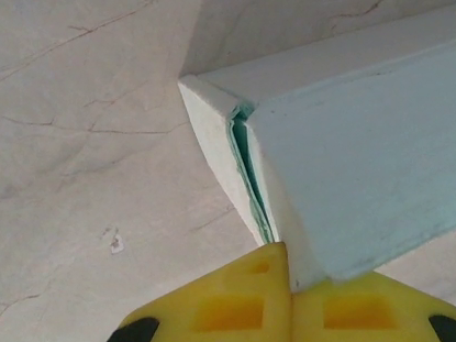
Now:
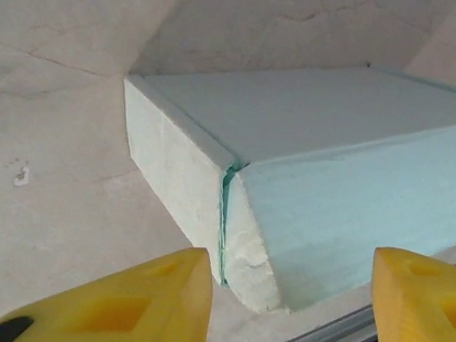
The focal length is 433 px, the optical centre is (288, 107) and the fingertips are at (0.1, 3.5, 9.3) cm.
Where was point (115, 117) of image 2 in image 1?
[187, 169]
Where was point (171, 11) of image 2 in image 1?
[213, 49]
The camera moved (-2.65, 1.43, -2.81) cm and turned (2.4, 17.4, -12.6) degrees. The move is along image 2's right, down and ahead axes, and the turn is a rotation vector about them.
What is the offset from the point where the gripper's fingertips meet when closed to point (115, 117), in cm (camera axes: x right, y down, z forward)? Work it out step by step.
Same point in image 1: (187, 169)
Lens distortion: small
Without the rotation = (187, 169) rotated by (-2.4, -17.4, 12.6) degrees = (17, 155)
Shift in x = 17 - 115 = -98 px
Pixels from centre = 17 - 288 = -271 px
Depth = (focal length * move right - pixels from centre * move ahead) / shift = (433 * (-2.65) - (-271) * (-2.81)) / (-98) = (-1147.45 - 761.51) / (-98) = -1908.96 / (-98) = 19.5 cm
Right of the camera = (x - centre x) * depth / focal length = (115 - 288) * 19.5 / 433 = -7.8 cm
Down from the camera = (y - centre y) * depth / focal length = (117 - 107) * 19.5 / 433 = 0.5 cm
From the fingertips = (right, down, depth) - fingertips = (-7.8, 0.5, 19.5) - (0.1, 3.5, 9.3) = (-7.9, -3.0, 10.2) cm
Between the fingers? no
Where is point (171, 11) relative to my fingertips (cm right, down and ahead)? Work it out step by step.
Same point in image 1: (213, 49)
Lens distortion: small
Without the rotation = (213, 49) rotated by (-2.4, -17.4, 12.6) degrees = (82, 31)
Shift in x = 82 - 171 = -89 px
Pixels from centre = 82 - 288 = -206 px
Depth = (focal length * move right - pixels from centre * move ahead) / shift = (433 * (-2.65) - (-206) * (-2.81)) / (-89) = (-1147.45 - 578.86) / (-89) = -1726.31 / (-89) = 19.4 cm
Right of the camera = (x - centre x) * depth / focal length = (171 - 288) * 19.4 / 433 = -5.2 cm
Down from the camera = (y - centre y) * depth / focal length = (11 - 107) * 19.4 / 433 = -4.3 cm
From the fingertips = (right, down, depth) - fingertips = (-5.2, -4.3, 19.4) - (0.1, 3.5, 9.3) = (-5.3, -7.8, 10.1) cm
Between the fingers? no
